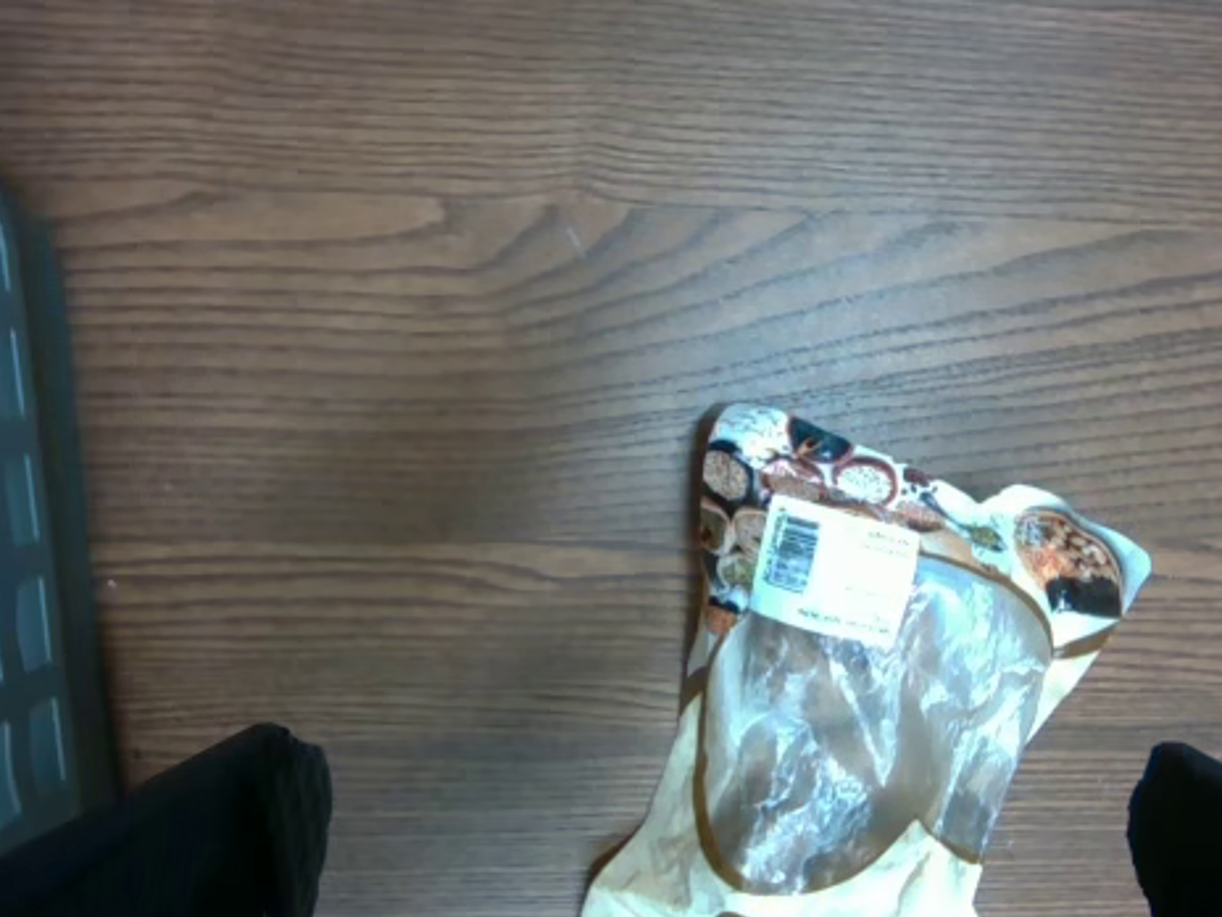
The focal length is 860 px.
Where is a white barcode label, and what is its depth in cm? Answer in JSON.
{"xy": [838, 557], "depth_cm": 27.1}
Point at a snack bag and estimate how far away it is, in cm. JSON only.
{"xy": [915, 607], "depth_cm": 27.2}
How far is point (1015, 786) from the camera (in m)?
0.329
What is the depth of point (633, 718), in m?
0.314
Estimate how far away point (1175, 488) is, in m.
0.331
